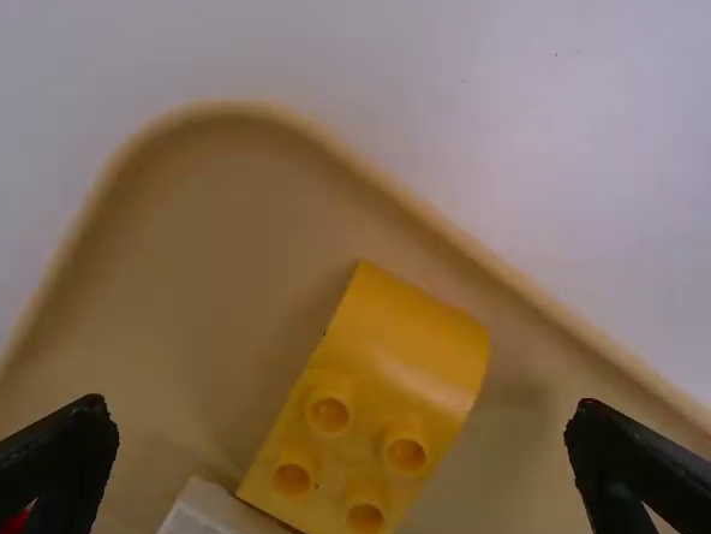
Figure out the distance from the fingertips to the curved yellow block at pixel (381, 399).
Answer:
1.2cm away.
